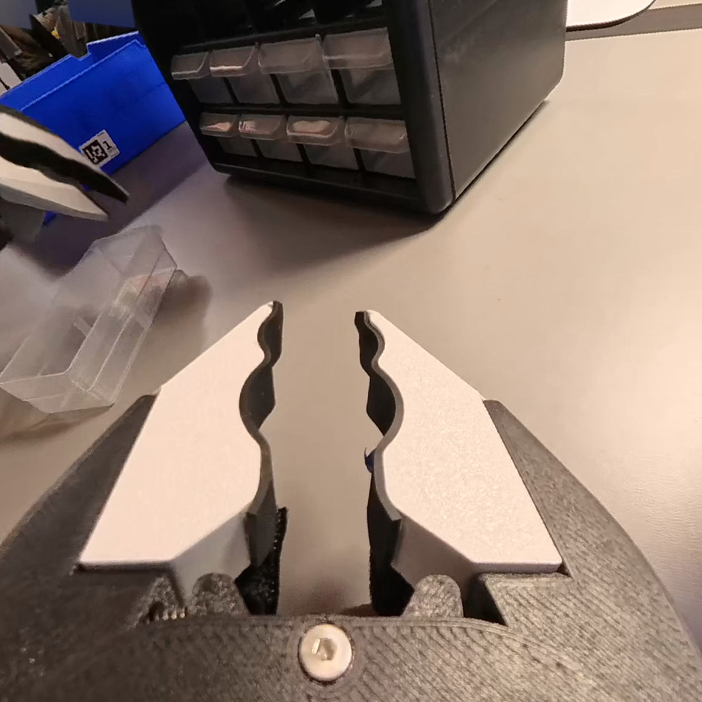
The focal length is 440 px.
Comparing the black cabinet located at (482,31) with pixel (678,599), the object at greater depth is the black cabinet located at (482,31).
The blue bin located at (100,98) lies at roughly 493 millimeters from the camera.
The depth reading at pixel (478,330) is 221 millimeters.
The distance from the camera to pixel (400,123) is 257 millimeters.
